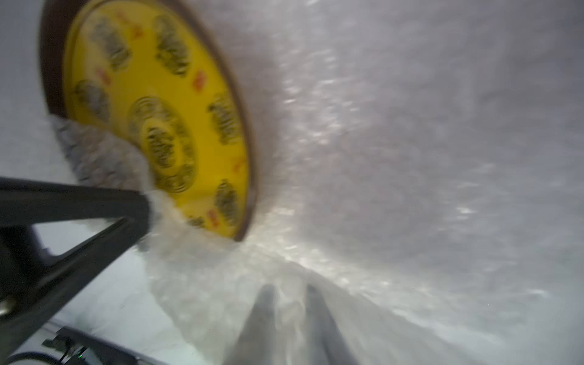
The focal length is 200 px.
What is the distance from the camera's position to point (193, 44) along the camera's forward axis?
0.339 ft

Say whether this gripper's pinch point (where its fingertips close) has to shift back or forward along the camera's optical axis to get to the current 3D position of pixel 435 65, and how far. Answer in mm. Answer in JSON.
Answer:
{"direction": "back", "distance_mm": 20}

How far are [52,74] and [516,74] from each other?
0.24 meters

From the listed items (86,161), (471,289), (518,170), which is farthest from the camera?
(86,161)

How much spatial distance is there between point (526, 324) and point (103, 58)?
0.26 metres

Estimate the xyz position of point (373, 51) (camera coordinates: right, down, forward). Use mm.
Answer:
(33, -47, 80)

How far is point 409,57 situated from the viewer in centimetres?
7.7

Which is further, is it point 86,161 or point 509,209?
point 86,161

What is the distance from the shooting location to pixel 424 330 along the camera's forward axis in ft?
0.37

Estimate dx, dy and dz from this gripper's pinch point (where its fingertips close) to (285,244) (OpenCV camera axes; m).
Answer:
(-0.003, -0.014, 0.034)

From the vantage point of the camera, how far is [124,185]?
12.4cm

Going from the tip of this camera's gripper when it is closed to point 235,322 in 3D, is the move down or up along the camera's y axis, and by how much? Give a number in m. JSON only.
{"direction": "down", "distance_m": 0.053}

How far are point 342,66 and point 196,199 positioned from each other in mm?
109

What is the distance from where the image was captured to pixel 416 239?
0.322ft

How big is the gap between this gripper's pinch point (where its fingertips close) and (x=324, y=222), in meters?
0.04

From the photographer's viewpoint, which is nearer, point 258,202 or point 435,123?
point 435,123

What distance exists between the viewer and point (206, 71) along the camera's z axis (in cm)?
10.6

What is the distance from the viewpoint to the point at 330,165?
101 millimetres

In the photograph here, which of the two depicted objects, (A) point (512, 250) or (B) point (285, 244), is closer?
(A) point (512, 250)

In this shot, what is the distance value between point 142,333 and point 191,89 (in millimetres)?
298

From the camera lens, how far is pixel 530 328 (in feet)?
0.30

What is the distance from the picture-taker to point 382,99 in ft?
0.28

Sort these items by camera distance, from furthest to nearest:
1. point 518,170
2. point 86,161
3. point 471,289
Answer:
point 86,161
point 471,289
point 518,170

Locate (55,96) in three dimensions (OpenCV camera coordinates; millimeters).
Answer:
(-158, -54, 138)

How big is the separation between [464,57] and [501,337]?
0.398 ft

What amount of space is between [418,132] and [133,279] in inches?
11.25

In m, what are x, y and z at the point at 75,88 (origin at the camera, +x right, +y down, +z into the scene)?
(-0.145, -0.059, 0.139)
